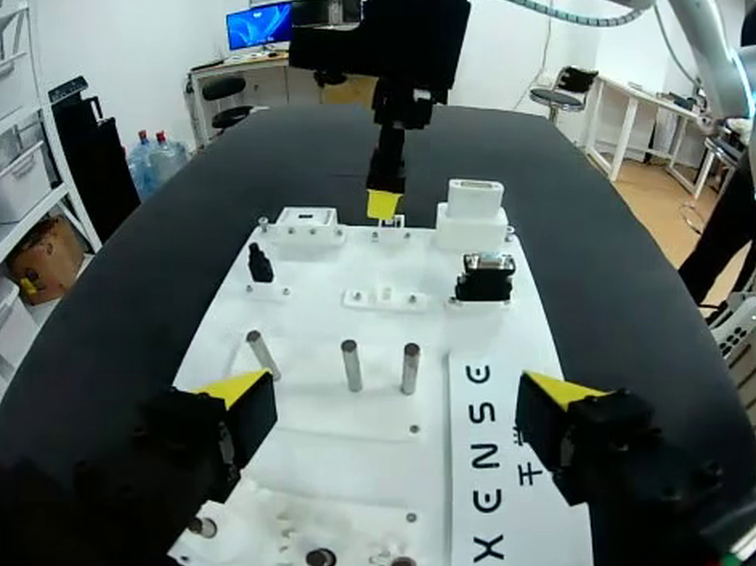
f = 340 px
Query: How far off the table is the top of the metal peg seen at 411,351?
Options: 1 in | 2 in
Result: 2 in
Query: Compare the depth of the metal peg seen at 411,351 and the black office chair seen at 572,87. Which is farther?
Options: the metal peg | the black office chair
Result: the black office chair
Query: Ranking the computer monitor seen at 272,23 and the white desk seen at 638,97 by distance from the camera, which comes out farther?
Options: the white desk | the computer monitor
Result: the computer monitor
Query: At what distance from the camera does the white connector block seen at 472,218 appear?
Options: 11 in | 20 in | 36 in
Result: 11 in
